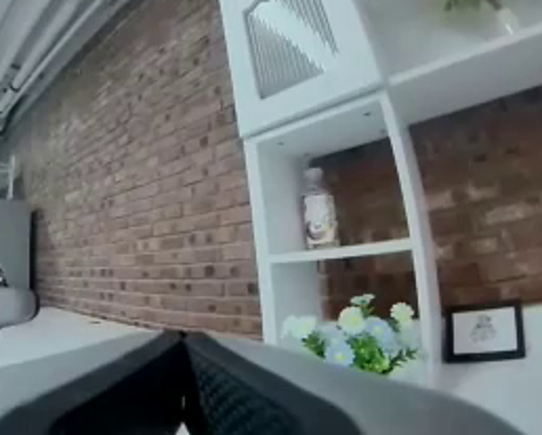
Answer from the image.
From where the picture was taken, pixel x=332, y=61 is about 543 mm away.
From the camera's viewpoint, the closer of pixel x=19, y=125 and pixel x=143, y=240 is pixel x=143, y=240.
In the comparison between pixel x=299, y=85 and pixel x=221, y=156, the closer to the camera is pixel x=299, y=85.
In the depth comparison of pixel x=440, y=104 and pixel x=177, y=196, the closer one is pixel x=440, y=104.
